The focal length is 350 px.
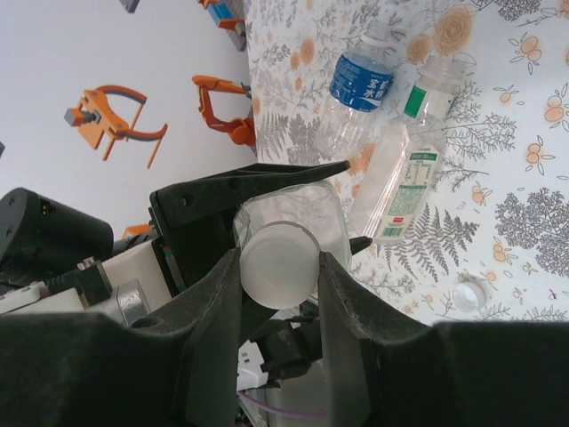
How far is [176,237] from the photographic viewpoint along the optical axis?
193mm

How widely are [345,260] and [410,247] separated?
10.69 inches

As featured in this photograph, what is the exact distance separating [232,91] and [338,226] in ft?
2.303

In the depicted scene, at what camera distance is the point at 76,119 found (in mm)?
664

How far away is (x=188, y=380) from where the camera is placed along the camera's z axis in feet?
0.204

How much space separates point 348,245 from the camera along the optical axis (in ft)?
0.637

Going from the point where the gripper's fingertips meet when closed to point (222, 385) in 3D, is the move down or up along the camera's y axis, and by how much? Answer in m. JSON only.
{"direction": "down", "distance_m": 0.029}

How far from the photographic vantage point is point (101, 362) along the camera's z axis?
4.0cm

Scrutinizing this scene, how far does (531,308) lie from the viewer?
0.315m

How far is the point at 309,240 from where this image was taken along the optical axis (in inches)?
5.58

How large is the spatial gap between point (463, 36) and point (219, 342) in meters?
0.365

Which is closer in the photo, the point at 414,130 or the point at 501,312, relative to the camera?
the point at 501,312

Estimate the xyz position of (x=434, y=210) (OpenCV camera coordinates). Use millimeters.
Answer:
(167, -2, 392)

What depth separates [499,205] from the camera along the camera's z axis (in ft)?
1.072

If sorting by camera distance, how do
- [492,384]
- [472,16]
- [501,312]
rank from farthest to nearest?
1. [501,312]
2. [472,16]
3. [492,384]

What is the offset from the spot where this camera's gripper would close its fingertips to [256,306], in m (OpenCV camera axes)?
(-0.016, 0.038, 0.061)

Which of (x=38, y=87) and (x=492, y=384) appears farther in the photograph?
(x=38, y=87)

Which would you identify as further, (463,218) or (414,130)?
(414,130)

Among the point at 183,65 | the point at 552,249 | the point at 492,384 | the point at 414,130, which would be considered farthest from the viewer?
the point at 183,65

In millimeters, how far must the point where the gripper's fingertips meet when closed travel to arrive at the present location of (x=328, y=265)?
31

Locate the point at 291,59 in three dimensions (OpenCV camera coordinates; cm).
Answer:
(0.8, -26.3, 60.0)

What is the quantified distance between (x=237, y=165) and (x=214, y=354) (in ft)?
2.536

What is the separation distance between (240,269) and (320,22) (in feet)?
1.609

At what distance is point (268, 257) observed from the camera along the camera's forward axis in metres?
0.139

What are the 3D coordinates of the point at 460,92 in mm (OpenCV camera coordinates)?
(172, -118, 344)

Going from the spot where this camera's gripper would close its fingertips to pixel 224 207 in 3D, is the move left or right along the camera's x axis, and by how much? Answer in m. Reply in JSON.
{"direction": "left", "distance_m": 0.034}

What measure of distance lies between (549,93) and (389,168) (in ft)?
0.476
